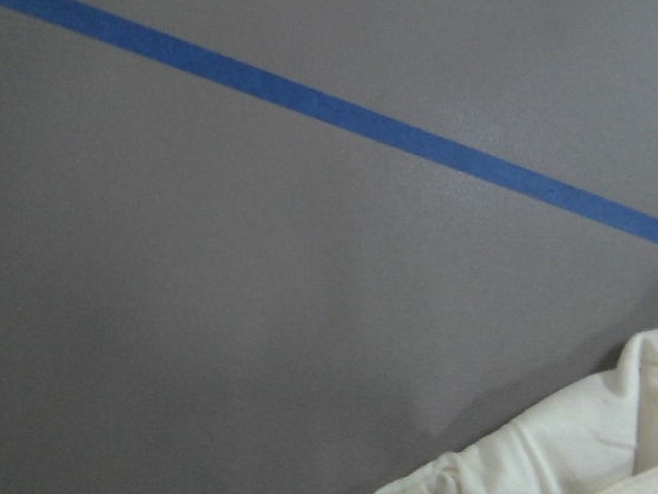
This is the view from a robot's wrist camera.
Query: Give an estimate of the distance between pixel 335,167 and pixel 537,273. In centimeters, please.
Result: 7.7 centimeters
Query: Give an estimate of the distance between pixel 156,349 and pixel 309,292. In centimeters, please.
Result: 4.6 centimeters
Query: Give an estimate of the distance between pixel 234,7 and pixel 324,377. In centimeters, please.
Result: 12.1 centimeters
Query: Depth of pixel 156,349 from the viewer? In centimeters, please.
Result: 15.1 centimeters
